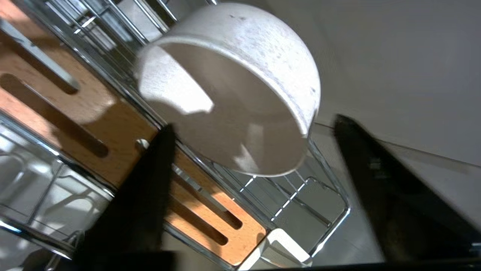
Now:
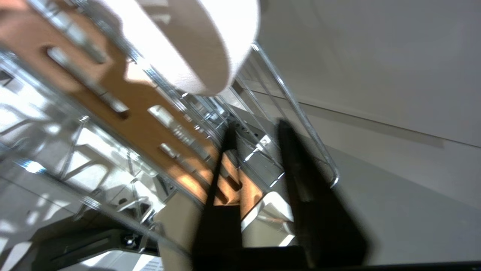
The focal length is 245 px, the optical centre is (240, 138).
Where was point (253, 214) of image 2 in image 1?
[255, 255]
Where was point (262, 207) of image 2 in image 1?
[266, 247]
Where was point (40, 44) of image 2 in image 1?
[0, 70]
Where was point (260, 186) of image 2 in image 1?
[263, 221]
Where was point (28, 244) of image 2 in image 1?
[19, 270]
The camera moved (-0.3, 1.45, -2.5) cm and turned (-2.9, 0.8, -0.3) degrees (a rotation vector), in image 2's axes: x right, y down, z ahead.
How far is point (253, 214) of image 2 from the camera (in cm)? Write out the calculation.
Match in image 1: (255, 255)
Lens distortion: small
Corrected for the turn = (255, 255) rotated by (2.9, -0.8, 0.3) degrees = (251, 240)
Disparity in y = 240 - 214 = 26 px
Pixels from centre = 240 - 138 = 102 px
Depth = (focal length · move down - pixels from centre · move ahead) / disparity = (245 · 1.45 - 102 · (-2.5)) / 26 = (355.25 - (-255)) / 26 = 610.25 / 26 = 23.5 cm
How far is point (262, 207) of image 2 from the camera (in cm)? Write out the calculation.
Match in image 1: (266, 247)
Lens distortion: small
Corrected for the turn = (266, 247) rotated by (2.9, -0.8, 0.3) degrees = (262, 232)
Disparity in y = 232 - 207 = 25 px
Pixels from centre = 232 - 138 = 94 px
Depth = (focal length · move down - pixels from centre · move ahead) / disparity = (245 · 1.45 - 94 · (-2.5)) / 25 = (355.25 - (-235)) / 25 = 590.25 / 25 = 23.6 cm
